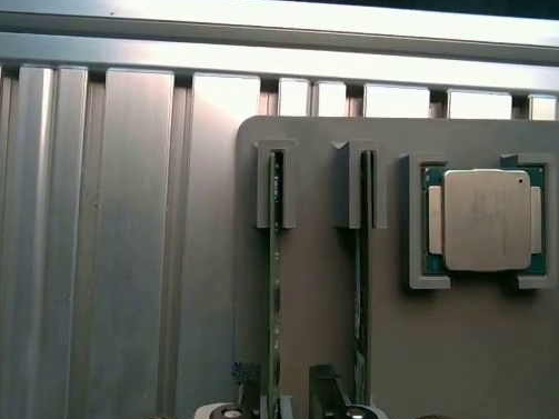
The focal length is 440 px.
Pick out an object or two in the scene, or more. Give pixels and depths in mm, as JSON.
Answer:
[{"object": "fixture", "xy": [488, 369], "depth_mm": 199}, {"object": "CPU", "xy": [486, 219], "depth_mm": 185}, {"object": "ram", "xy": [275, 270], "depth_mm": 177}]

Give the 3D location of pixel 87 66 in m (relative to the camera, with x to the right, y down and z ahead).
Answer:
(-0.089, -0.066, 0.198)

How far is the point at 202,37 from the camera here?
20.3 cm

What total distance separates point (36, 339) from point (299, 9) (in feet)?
0.64

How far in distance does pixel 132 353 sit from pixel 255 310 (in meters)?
0.06

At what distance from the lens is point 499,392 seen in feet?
0.65

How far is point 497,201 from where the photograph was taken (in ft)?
0.61

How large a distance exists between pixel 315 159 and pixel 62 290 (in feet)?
0.42

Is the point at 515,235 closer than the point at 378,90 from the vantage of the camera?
Yes

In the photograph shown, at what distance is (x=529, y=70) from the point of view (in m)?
0.21

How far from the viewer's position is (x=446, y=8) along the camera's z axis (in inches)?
43.89

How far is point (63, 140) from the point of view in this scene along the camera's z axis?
0.644 feet

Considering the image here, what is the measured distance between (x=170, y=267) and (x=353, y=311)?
0.09m

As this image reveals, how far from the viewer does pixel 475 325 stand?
198mm

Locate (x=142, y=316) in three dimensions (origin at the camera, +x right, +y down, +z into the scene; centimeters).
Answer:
(-6.2, 4.8, 19.6)

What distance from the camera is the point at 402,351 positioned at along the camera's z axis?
0.20 meters
